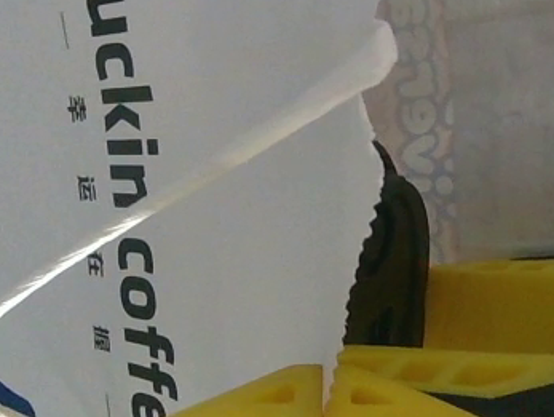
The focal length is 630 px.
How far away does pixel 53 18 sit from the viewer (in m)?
0.128

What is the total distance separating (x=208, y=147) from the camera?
0.107 m

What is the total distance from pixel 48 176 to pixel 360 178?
3.24 inches

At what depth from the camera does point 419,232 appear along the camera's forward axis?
0.547 feet

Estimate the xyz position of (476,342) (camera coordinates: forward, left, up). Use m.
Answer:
(0.174, -0.056, -0.037)

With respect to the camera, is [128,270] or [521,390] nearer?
[521,390]

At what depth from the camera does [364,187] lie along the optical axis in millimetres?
86

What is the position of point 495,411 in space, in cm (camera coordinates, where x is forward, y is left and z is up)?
(8.5, -3.0, -2.7)

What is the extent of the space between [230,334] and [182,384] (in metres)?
0.021

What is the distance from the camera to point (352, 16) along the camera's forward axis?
0.086m

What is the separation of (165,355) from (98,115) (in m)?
0.049

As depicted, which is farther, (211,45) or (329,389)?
(211,45)

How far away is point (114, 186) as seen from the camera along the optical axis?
12.6cm

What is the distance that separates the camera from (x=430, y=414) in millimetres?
74

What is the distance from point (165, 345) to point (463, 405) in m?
0.061

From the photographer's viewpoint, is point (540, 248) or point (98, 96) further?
point (540, 248)

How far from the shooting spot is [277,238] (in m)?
0.100

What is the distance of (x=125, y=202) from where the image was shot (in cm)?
12.4

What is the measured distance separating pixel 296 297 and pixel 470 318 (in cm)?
9.3

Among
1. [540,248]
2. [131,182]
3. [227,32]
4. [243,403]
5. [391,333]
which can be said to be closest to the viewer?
[243,403]

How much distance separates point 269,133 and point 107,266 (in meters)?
0.059

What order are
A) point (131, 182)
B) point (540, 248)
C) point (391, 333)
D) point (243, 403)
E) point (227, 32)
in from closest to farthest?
1. point (243, 403)
2. point (227, 32)
3. point (131, 182)
4. point (391, 333)
5. point (540, 248)

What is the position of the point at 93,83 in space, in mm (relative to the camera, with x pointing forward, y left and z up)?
(124, 36, 25)
